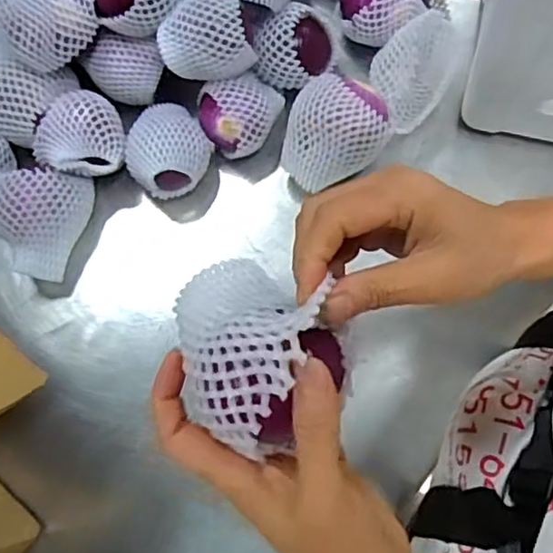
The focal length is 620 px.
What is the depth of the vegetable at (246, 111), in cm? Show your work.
Edges: (197, 106), (284, 106)
True size ≈ 8.2 cm
Apparent size = 284 - 197 = 87 px
Distance from the camera = focal length · true size / apparent size = 620 · 8.2 / 87 = 58.4 cm
